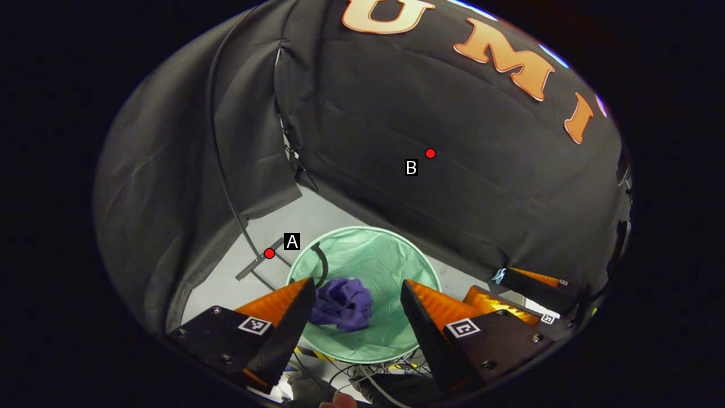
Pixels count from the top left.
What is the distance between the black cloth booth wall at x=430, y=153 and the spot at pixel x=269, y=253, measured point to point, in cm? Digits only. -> 72.0
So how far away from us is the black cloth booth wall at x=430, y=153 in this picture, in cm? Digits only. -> 56.8
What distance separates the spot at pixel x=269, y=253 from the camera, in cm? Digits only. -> 61.0
